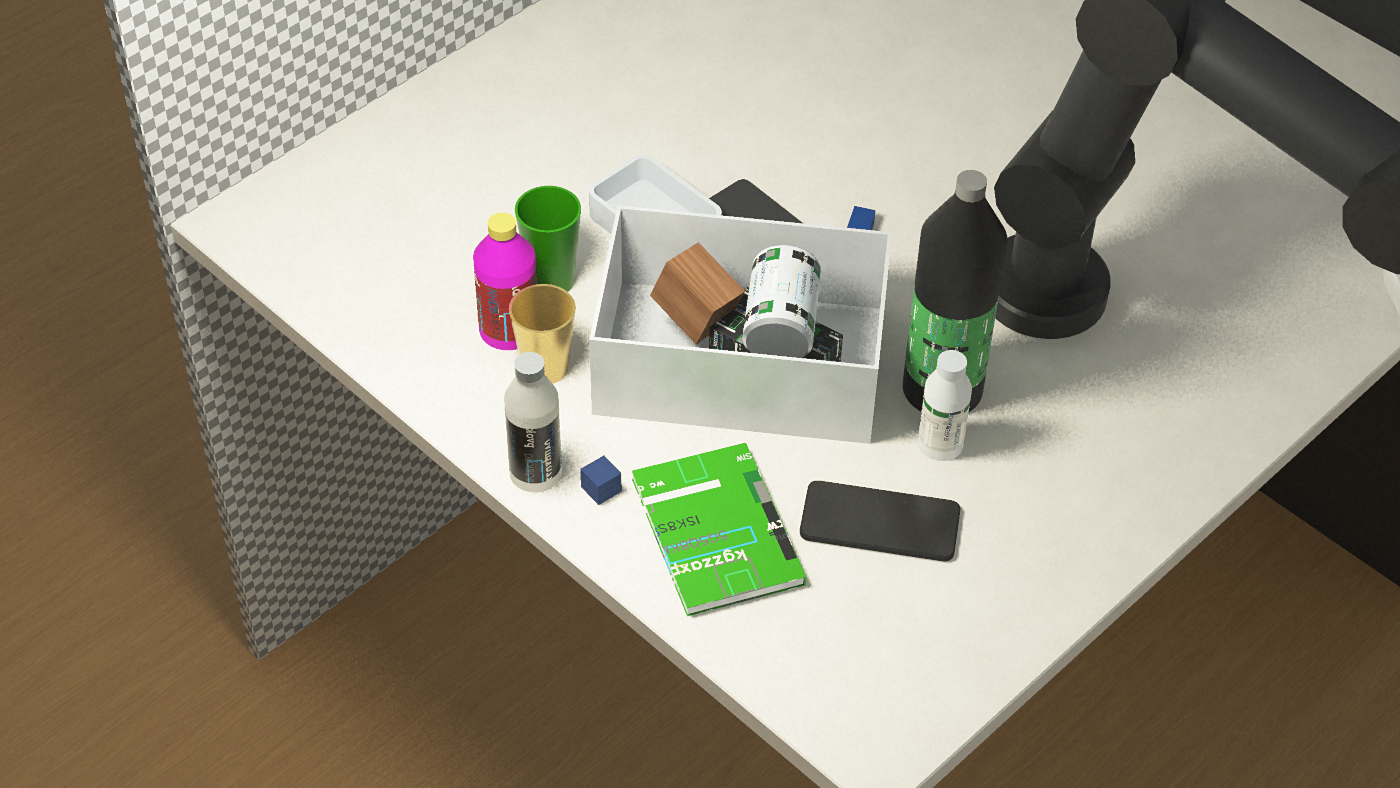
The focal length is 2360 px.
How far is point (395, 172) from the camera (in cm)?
277.4
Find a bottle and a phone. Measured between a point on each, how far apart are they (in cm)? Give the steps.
Bottle: at (945, 408), depth ≈ 243.4 cm
Phone: at (880, 520), depth ≈ 243.3 cm
Gap in the image plane ≈ 13.4 cm
Depth gap = 243.4 − 243.3 = 0.1 cm
Distance = √(gap in the image plane² + depth gap²) = √(13.4² + 0.1²) = 13.4 cm
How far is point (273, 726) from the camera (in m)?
3.292
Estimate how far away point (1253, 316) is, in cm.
264.2
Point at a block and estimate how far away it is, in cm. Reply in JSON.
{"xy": [601, 480], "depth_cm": 243.4}
